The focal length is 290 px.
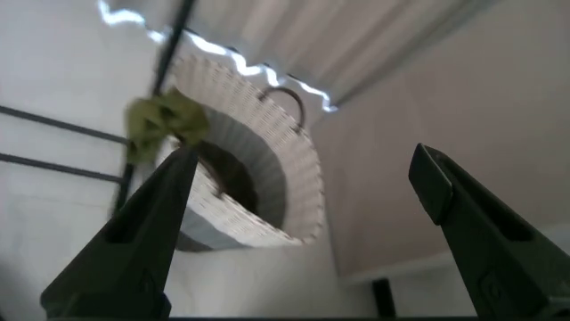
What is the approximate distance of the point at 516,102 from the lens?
0.872m

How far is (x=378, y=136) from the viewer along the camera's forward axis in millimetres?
1253

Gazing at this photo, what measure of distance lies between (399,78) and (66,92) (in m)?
1.283

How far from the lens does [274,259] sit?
1.103 m

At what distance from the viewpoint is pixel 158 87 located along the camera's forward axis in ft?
2.077

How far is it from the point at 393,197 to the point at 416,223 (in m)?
0.135

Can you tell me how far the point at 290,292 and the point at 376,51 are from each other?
4.123 ft

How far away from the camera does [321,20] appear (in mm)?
1317

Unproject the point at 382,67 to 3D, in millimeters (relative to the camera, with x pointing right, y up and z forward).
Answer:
(565, 529, 1596)

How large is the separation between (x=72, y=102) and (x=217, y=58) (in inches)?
27.10

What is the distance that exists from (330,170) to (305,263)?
0.465m

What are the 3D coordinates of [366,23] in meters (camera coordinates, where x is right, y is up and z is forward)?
(0.405, 0.660, 1.358)

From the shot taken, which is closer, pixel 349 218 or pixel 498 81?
pixel 498 81

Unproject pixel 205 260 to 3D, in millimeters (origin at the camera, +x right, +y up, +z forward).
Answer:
(-254, -328, 949)

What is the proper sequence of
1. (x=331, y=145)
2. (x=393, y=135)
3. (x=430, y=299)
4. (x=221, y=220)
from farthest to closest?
(x=331, y=145)
(x=393, y=135)
(x=430, y=299)
(x=221, y=220)

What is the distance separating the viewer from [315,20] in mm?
1313

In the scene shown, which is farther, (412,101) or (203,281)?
(412,101)

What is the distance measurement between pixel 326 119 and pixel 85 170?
43.52 inches

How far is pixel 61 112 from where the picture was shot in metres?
0.913

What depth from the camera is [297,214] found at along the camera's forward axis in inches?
30.89

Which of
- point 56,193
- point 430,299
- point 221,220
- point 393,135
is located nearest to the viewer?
point 221,220

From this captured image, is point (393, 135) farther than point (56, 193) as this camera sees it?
Yes

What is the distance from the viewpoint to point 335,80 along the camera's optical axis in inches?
66.63
